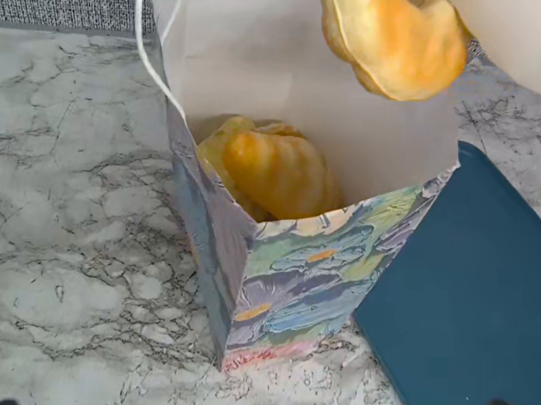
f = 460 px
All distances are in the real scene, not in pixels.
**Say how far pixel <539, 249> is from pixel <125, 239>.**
Roughly 46.6 cm in a straight line.

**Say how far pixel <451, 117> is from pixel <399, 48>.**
Roughly 9.2 cm in a straight line.

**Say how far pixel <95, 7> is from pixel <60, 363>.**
Roughly 44.2 cm in a straight line.

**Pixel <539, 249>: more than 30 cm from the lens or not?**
Yes

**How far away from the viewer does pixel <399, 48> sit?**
Estimated at 18.0 cm.

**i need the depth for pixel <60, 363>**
I'd estimate 41.0 cm.

